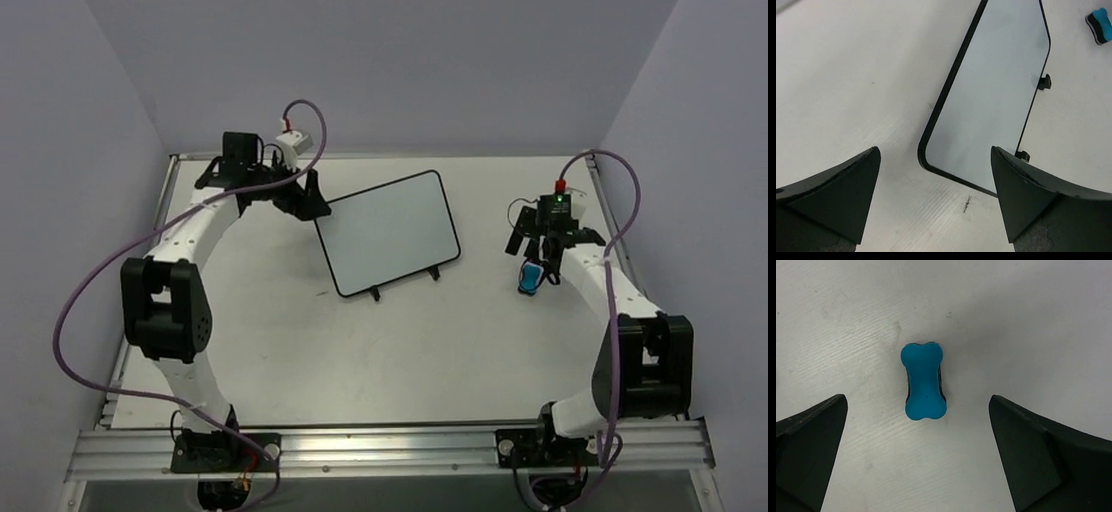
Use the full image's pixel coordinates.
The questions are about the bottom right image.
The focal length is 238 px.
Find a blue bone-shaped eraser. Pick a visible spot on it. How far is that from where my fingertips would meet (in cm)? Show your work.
Where the fingertips would meet: pixel (913, 396), depth ≈ 14.9 cm
Blue bone-shaped eraser: pixel (923, 380), depth ≈ 21.9 cm
Forward = object depth − fingertip depth = 21.9 − 14.9 = 7.0 cm
Right of the fingertips ≈ 0.8 cm
Down from the fingertips ≈ -0.6 cm
Distance = √(forward² + right² + down²) = √(7.0² + 0.8² + (-0.6)²) = 7.1 cm
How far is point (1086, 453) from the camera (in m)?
0.062
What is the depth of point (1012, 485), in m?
0.113
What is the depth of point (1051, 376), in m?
0.239
